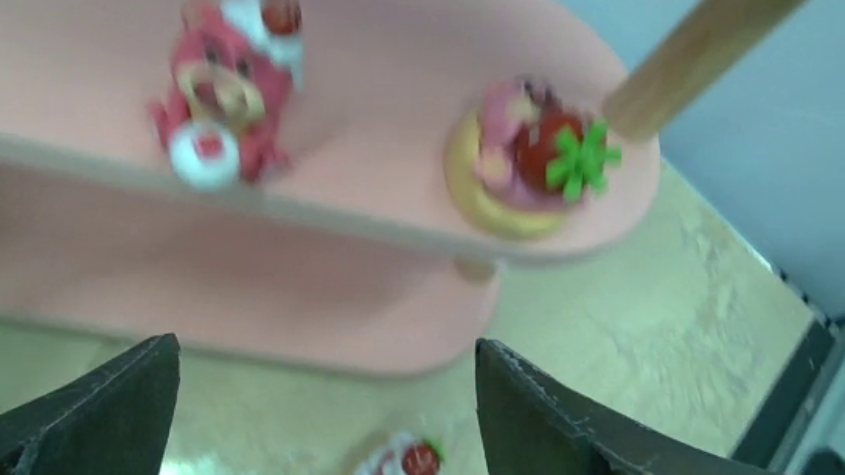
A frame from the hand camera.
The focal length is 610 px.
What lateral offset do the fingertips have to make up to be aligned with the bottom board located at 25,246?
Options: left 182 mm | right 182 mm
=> left 182 mm
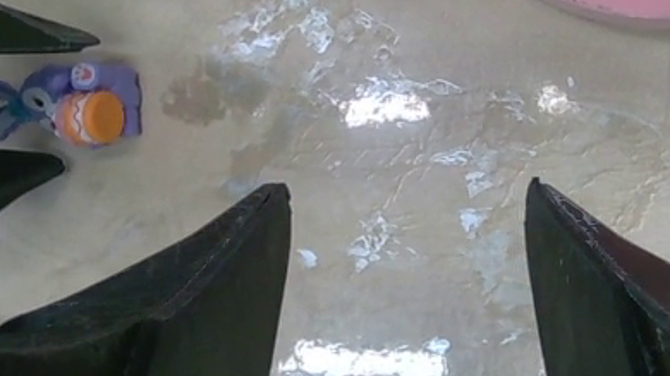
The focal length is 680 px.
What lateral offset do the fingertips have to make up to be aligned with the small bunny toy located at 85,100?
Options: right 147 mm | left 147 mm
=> left 147 mm
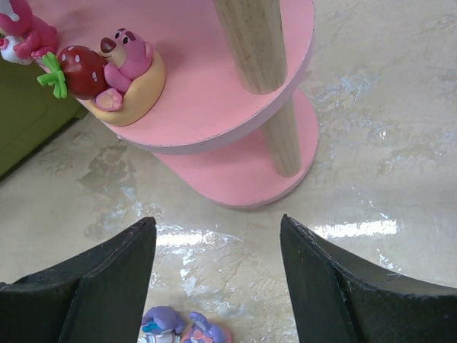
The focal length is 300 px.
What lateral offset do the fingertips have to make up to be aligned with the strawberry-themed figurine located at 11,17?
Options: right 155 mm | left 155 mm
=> left 155 mm
